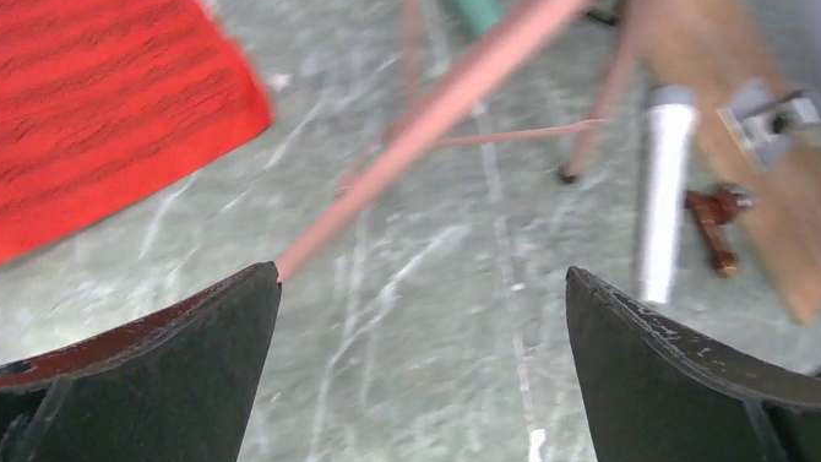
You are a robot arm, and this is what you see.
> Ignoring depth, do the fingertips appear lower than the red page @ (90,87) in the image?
Yes
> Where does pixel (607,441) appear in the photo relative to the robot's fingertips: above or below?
Below
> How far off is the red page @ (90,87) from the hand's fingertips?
About 12.4 inches
